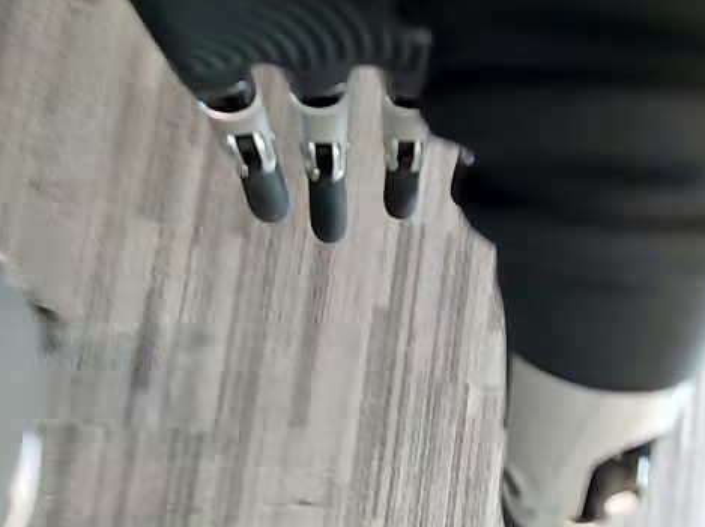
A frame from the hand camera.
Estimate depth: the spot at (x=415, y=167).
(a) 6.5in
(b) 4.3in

a

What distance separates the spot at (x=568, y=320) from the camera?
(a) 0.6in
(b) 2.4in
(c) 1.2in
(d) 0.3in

b

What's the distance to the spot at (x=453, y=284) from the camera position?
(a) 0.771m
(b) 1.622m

a

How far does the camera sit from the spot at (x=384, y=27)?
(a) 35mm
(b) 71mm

b

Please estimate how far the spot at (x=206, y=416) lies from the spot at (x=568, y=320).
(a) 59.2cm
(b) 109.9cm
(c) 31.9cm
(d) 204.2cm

a

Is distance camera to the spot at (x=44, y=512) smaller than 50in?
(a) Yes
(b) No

a

